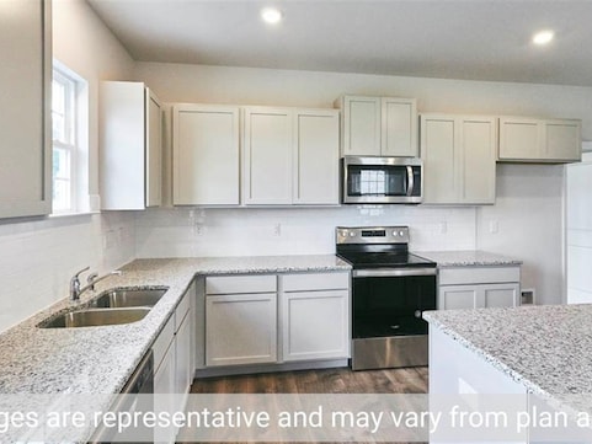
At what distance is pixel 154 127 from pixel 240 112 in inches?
27.2

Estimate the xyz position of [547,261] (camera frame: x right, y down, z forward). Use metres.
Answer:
(2.57, 0.40, 3.80)

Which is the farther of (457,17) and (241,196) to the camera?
(241,196)

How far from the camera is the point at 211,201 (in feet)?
10.2

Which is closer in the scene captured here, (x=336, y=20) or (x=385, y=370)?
(x=336, y=20)

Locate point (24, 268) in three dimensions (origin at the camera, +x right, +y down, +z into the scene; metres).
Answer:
(-1.19, 0.21, 1.69)

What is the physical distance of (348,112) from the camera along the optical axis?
126 inches

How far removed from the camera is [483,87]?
373 cm

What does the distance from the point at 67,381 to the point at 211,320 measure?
1788 mm

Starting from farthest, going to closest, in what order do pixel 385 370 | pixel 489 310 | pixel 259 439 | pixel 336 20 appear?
1. pixel 385 370
2. pixel 336 20
3. pixel 259 439
4. pixel 489 310

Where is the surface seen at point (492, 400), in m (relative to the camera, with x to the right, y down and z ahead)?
(0.63, 0.57, 1.20)

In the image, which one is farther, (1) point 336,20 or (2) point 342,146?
(2) point 342,146

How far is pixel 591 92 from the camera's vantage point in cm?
388

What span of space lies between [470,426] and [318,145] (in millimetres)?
2351

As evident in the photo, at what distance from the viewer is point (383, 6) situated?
93.7 inches

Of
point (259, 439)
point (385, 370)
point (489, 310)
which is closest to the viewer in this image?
point (489, 310)

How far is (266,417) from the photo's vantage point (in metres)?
2.38

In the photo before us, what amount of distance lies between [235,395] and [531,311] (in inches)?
78.4

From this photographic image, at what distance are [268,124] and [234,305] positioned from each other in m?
1.48

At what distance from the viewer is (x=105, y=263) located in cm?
264

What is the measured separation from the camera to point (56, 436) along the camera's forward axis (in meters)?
0.84

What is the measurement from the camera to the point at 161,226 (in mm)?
3375

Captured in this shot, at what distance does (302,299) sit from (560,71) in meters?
3.18
